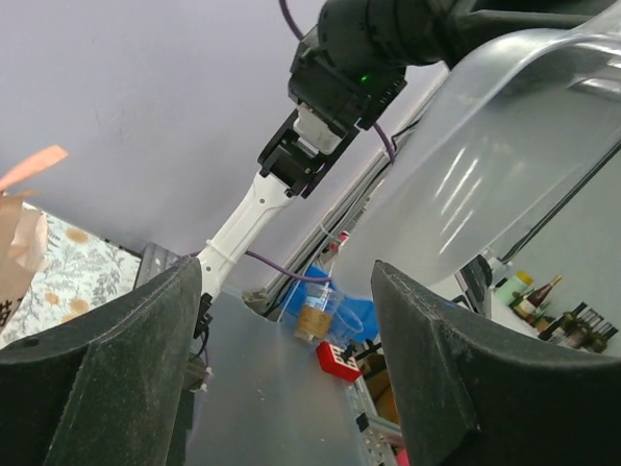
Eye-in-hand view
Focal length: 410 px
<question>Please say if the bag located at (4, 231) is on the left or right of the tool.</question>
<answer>left</answer>
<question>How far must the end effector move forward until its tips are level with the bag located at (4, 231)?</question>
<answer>0.108 m</answer>
